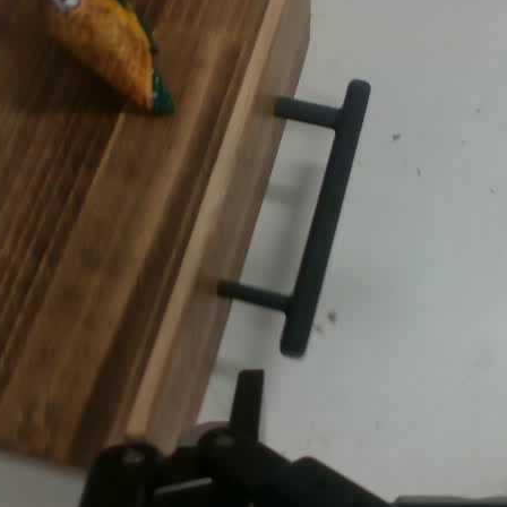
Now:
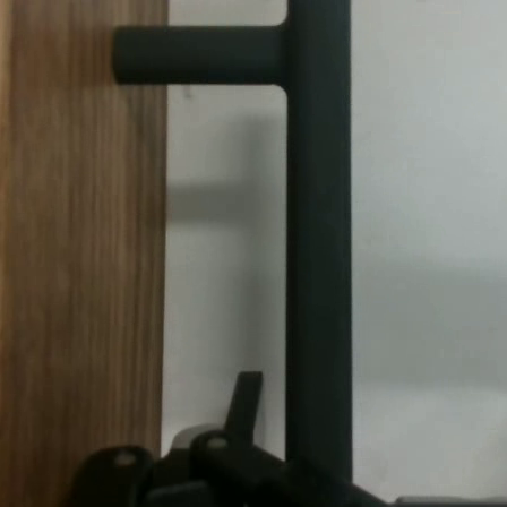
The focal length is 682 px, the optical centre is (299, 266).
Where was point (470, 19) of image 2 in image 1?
out of view
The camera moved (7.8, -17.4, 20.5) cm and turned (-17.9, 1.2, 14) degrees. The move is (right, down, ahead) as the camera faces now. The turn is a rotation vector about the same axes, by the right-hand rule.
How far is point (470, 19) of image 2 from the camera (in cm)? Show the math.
Same point in image 1: out of view, so can't triangulate
Estimated depth ≈ 23.3 cm
